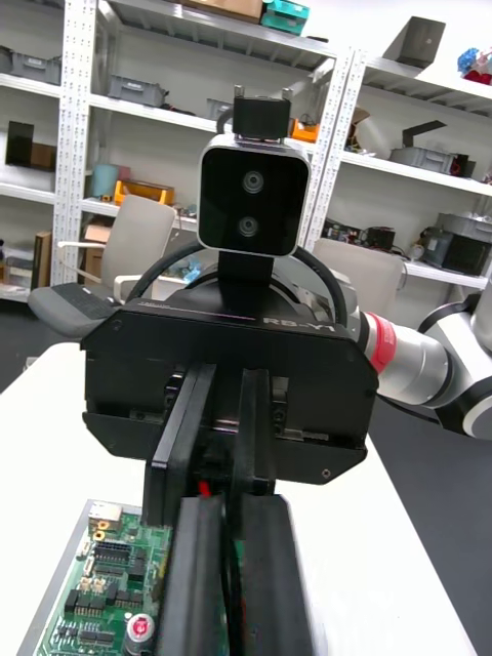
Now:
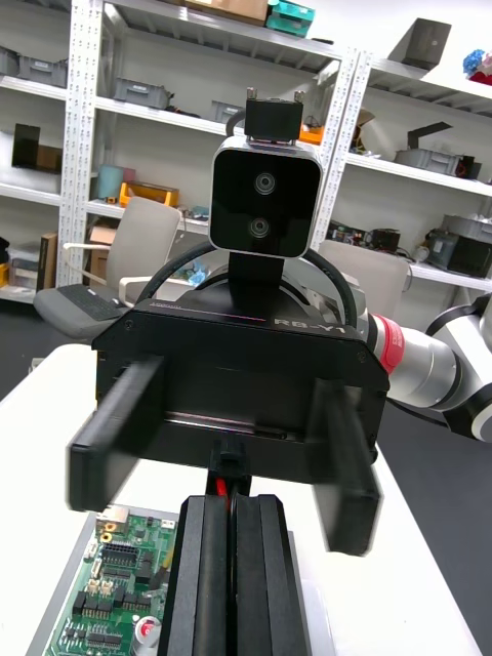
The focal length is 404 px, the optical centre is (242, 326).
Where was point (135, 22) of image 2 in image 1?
[129, 18]
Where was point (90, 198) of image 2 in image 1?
[85, 196]
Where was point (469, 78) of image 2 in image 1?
[464, 76]
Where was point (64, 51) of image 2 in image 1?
[57, 48]
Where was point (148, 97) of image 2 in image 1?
[142, 95]
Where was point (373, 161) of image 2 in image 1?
[368, 159]
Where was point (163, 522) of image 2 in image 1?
hidden
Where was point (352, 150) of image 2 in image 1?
[347, 148]
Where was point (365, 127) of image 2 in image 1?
[360, 125]
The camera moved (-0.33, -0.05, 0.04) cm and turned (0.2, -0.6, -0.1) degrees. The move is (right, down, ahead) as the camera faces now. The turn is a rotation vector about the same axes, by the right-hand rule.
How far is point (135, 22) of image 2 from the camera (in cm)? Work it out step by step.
Same point in image 1: (129, 18)
Lens distortion: too large to triangulate
Depth ≈ 231.0 cm
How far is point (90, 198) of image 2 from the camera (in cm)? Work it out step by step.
Same point in image 1: (85, 196)
Lens distortion: small
Without the rotation = (85, 196) rotated by (-0.2, 0.6, 0.1) degrees = (90, 198)
Parallax in x = 90 − 90 = 0 px, too small to triangulate
Depth ≈ 244.4 cm
